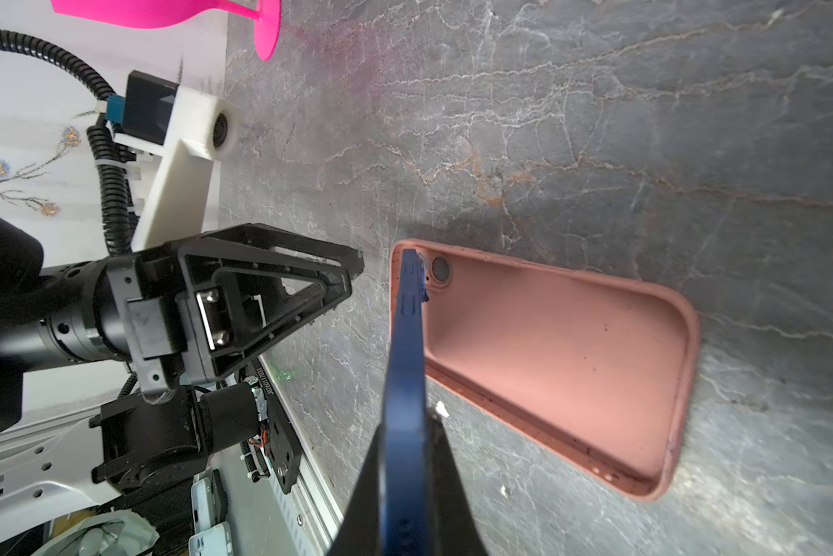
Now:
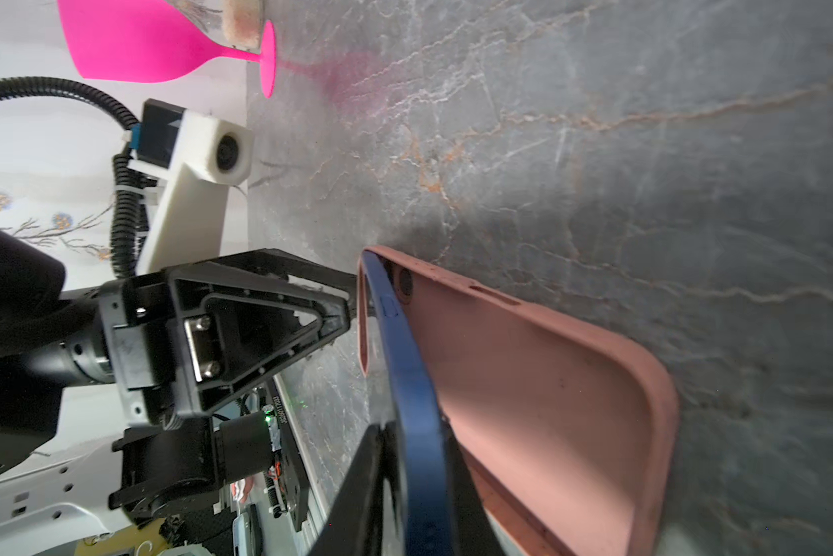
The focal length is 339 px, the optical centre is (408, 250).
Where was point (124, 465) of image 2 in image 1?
[105, 440]
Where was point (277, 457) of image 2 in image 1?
[263, 426]
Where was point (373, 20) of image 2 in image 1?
[432, 25]
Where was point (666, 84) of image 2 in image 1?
[739, 170]
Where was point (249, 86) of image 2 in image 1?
[231, 38]
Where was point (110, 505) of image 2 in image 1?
[95, 479]
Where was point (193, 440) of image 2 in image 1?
[176, 411]
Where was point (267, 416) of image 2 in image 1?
[253, 387]
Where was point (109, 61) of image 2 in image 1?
out of view
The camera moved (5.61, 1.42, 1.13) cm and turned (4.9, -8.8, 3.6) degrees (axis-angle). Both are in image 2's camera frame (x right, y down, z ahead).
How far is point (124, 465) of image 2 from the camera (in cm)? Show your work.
Match in image 1: (105, 440)
Lens distortion: small, but non-square pixels can throw off triangulation
Estimated depth ≈ 31.9 cm
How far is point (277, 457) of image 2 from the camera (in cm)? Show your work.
Match in image 1: (263, 426)
Lens distortion: small, but non-square pixels can throw off triangulation
Estimated depth ≈ 39.7 cm
